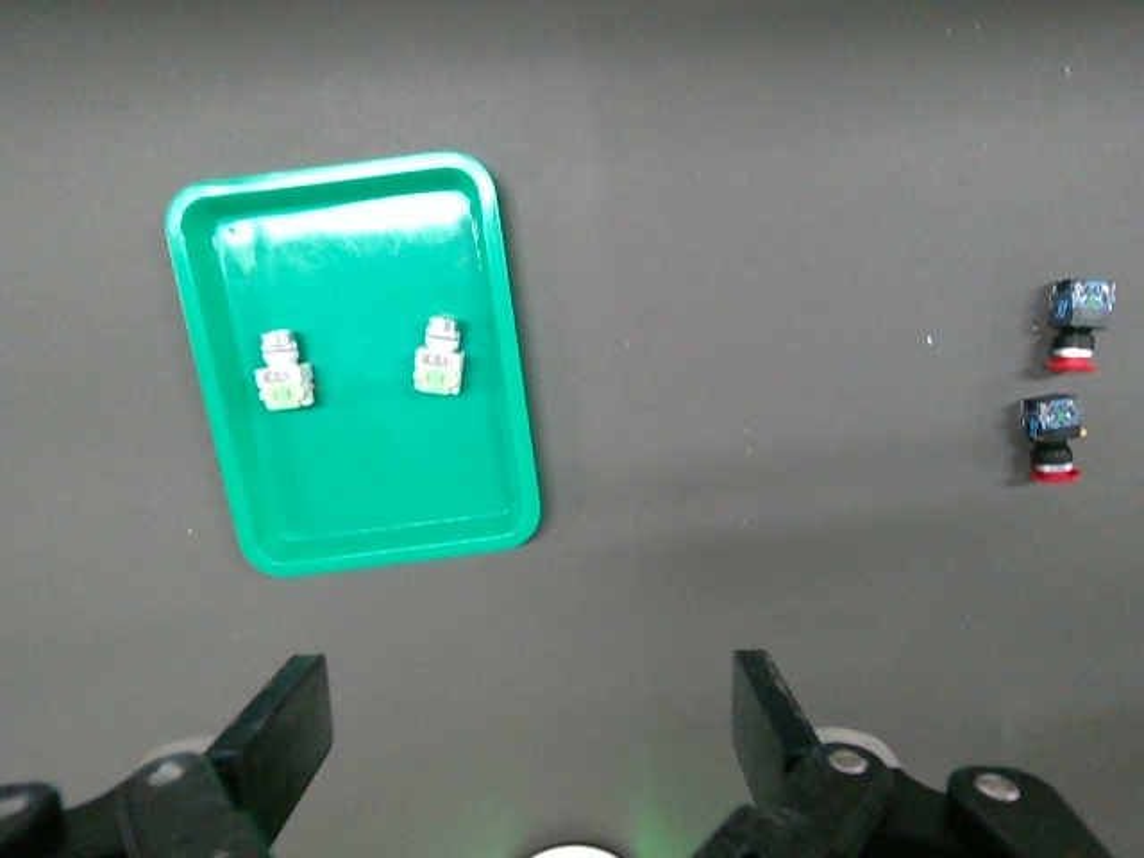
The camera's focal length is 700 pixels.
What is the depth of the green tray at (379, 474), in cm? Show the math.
Real size ≈ 32.9 cm
Edge pixels: (325, 167), (381, 563)
Size in pixels = sqrt((381 - 325)^2 + (563 - 167)^2) = 400 px
Depth = focal length * real size / size in pixels = 700 * 32.9 / 400 = 57.6 cm
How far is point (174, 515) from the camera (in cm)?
61.9
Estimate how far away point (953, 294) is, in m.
0.599
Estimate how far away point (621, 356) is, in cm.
60.2
